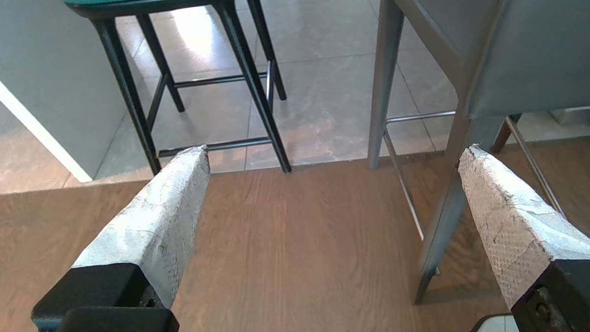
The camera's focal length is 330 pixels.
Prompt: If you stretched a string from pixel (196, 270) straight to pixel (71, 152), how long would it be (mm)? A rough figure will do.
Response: 544 millimetres

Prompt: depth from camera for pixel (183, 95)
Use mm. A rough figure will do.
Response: 1361 millimetres

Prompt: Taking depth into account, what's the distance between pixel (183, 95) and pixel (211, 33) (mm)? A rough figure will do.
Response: 524 millimetres

